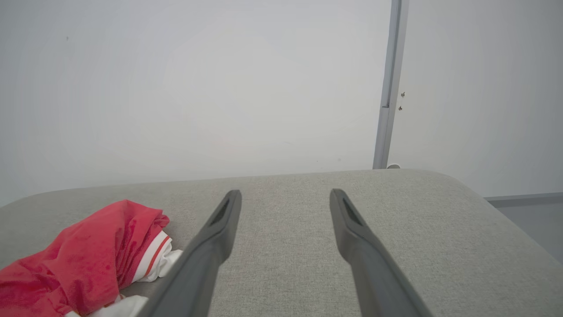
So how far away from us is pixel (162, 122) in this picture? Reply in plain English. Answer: Pixel (162, 122) sits 0.600m from the camera.
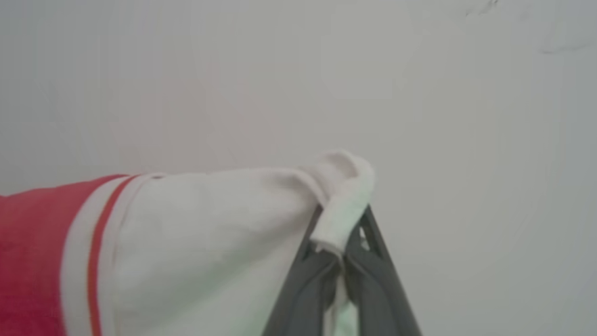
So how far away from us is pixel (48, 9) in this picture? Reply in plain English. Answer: Pixel (48, 9) sits 0.399m from the camera.
